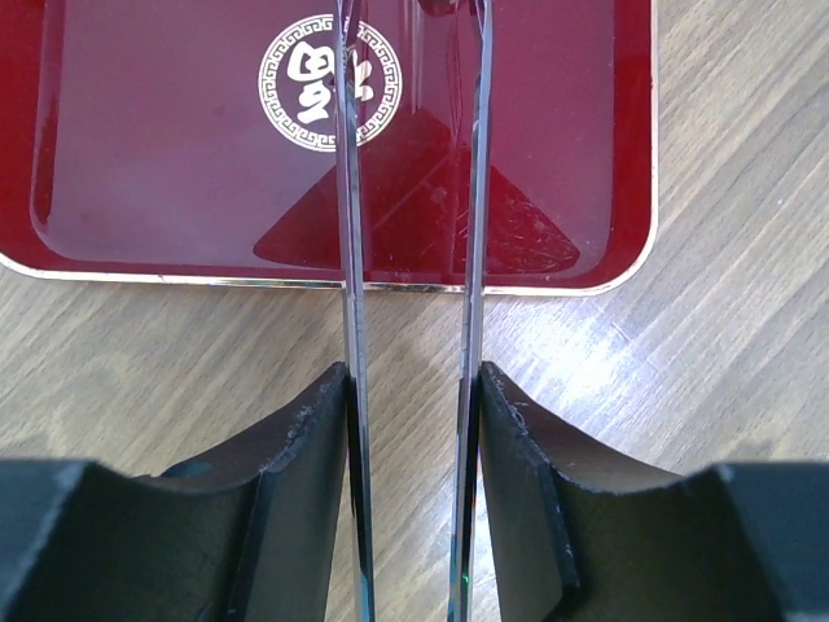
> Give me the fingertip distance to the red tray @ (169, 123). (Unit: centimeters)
13.8
